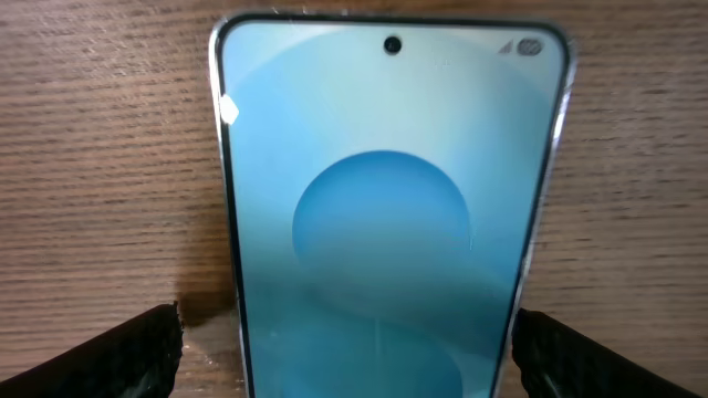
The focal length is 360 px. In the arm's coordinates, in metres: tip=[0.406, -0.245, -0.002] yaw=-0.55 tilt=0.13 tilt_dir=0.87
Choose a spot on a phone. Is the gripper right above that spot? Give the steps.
Phone: pixel (389, 115)
Going straight down, the gripper lands at: (351, 326)
Offset right in the picture ≈ 0.007 m
Offset up in the picture ≈ 0.055 m
Picture right, in the arm's axes = (cos(yaw), sin(yaw)) = (cos(-0.55), sin(-0.55)) = (0.853, -0.523)
Picture up, in the arm's axes = (-sin(yaw), cos(yaw)) = (0.523, 0.853)
Move = offset right × picture right + offset up × picture up = 0.007 × (0.853, -0.523) + 0.055 × (0.523, 0.853) = (0.035, 0.043) m
New position = tip + move = (0.406, -0.245) + (0.035, 0.043) = (0.441, -0.202) m
Distance to move = √(0.035² + 0.043²) = 0.055 m
Lined up (within 0.02 m)? 0.055 ≥ 0.02, so no
